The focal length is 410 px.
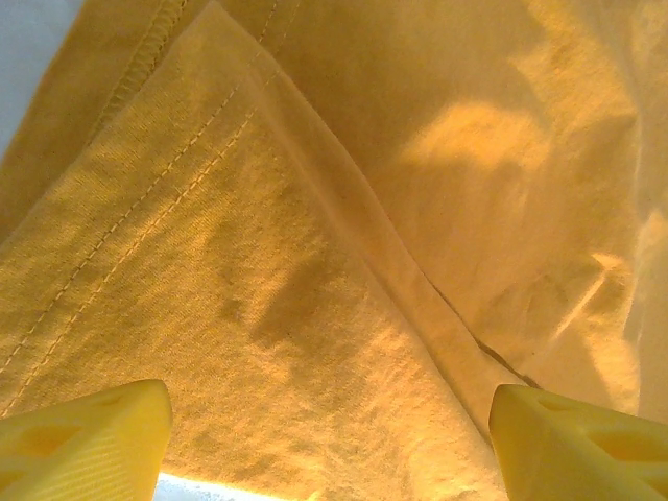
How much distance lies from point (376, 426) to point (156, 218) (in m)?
0.101

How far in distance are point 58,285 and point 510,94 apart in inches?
7.11

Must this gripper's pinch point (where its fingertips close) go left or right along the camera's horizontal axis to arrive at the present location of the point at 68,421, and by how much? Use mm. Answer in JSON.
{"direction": "left", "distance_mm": 47}

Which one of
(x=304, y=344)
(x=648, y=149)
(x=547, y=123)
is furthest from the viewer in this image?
(x=648, y=149)

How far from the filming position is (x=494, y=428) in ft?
0.307

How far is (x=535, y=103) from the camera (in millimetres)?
182

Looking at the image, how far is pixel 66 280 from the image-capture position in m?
0.103

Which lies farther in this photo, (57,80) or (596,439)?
(57,80)

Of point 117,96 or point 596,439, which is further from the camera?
point 117,96

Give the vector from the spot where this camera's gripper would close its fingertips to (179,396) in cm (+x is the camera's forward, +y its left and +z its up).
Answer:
(2.6, 4.4, -0.7)

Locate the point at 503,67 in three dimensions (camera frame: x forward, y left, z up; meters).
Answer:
(0.171, -0.074, 0.078)

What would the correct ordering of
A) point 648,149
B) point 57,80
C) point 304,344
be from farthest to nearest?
point 648,149
point 304,344
point 57,80

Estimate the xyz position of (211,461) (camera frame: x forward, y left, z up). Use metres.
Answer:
(0.129, 0.037, -0.066)

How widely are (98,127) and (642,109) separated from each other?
0.854 feet

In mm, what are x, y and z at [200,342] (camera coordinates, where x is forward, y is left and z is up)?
(120, 37, -26)

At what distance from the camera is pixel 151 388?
0.086 m

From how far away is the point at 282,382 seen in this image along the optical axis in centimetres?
12.9

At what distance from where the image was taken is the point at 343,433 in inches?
5.60

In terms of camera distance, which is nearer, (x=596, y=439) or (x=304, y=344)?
(x=596, y=439)

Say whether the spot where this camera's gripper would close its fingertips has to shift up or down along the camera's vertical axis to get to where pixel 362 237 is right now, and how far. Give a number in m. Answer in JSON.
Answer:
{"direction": "up", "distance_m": 0.040}

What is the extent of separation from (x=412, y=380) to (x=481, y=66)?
0.128 m

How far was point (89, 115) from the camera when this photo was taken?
108 mm

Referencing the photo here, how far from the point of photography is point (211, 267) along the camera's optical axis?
11.7 centimetres

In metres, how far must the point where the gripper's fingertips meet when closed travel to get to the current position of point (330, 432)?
0.056

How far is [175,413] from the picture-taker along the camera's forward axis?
0.395ft

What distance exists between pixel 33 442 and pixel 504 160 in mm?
182

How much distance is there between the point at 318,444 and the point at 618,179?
19.2 cm
